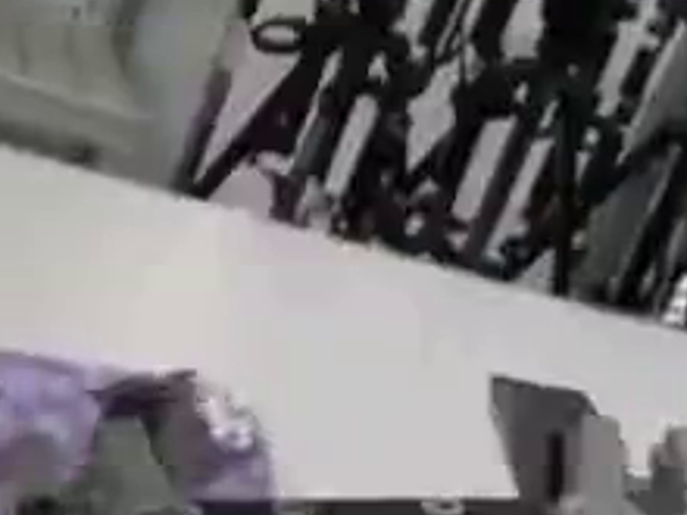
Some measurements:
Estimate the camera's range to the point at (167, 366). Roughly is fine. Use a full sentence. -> The distance from the camera to the point at (167, 366) is 16 inches.
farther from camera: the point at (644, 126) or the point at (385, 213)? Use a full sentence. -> Depth comparison of the point at (644, 126) and the point at (385, 213): the farther is the point at (644, 126).
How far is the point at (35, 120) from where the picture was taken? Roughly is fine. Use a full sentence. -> Looking through the camera, the point at (35, 120) is about 37 inches away.
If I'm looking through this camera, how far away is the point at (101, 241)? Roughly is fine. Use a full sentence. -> Measured from the camera, the point at (101, 241) is 20 inches away.
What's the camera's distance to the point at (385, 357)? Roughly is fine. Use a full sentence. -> The point at (385, 357) has a depth from the camera of 20 inches.
